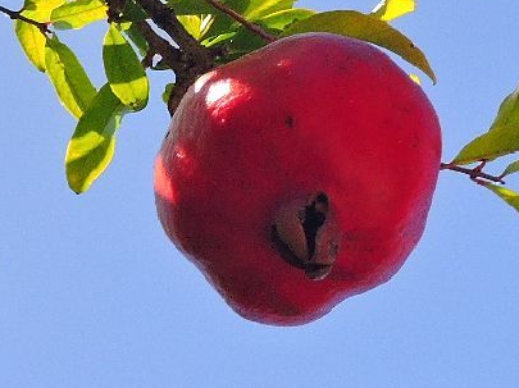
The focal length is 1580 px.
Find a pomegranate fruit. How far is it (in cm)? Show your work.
Pixel: (299, 174)
Edges: (206, 277), (399, 69)
Size in pixels = √((399 − 206)² + (277 − 69)²) = 284 px
True size ≈ 7.9 cm
Depth = focal length × true size ÷ size in pixels = 1580 × 7.9 ÷ 284 = 44.0 cm
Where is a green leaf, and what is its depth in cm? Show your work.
Pixel: (364, 33)
Edges: (294, 23), (427, 59)
Size in pixels = √((427 − 294)² + (59 − 23)²) = 138 px
True size ≈ 4.4 cm
Depth = focal length × true size ÷ size in pixels = 1580 × 4.4 ÷ 138 = 50.4 cm
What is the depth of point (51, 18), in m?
0.614
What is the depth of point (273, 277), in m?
0.447
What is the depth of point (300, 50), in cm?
45.3
